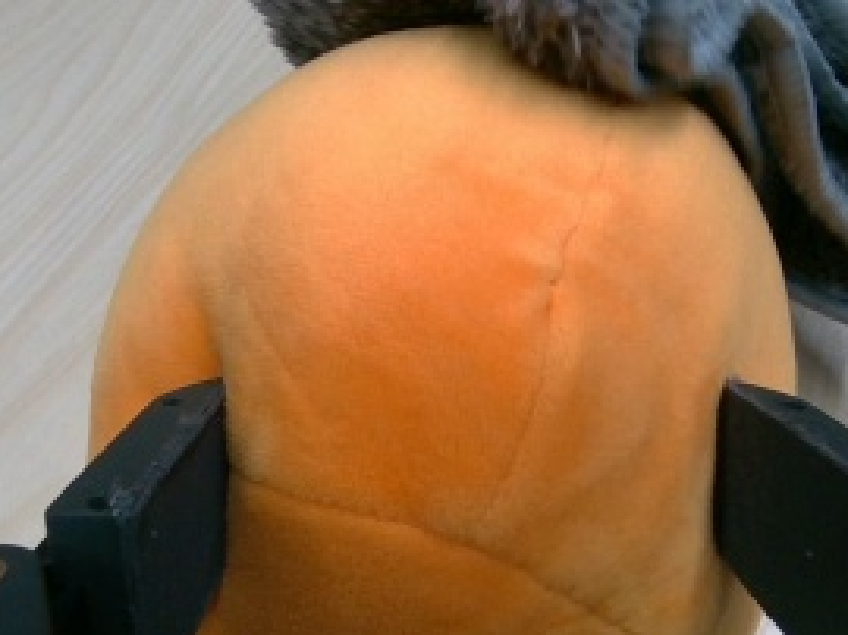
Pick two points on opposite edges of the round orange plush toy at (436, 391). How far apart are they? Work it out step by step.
Actual span ≈ 8.6 cm
Endpoints: (95, 391), (720, 391)
Span in pixels = 720 - 95 = 625 px
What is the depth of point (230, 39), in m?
0.31
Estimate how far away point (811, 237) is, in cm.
13.2
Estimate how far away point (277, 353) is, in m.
0.08
